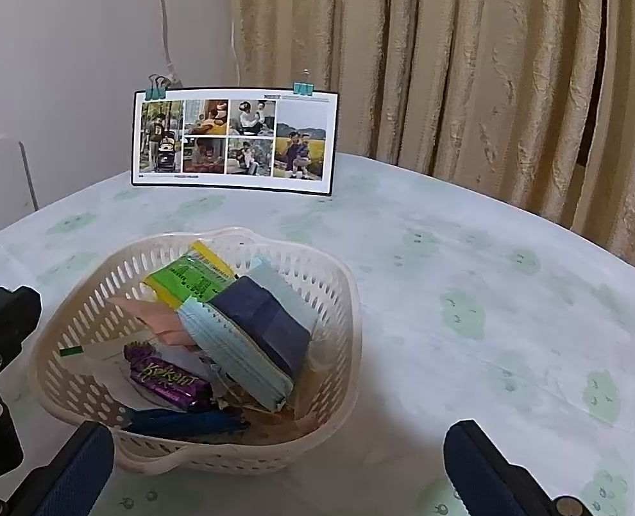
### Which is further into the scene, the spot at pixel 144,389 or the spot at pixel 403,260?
the spot at pixel 403,260

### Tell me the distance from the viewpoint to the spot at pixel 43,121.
approx. 0.763 m

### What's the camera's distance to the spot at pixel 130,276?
approx. 0.250 m

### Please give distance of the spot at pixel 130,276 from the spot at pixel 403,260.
approx. 0.269 m

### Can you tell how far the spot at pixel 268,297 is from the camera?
approx. 0.211 m

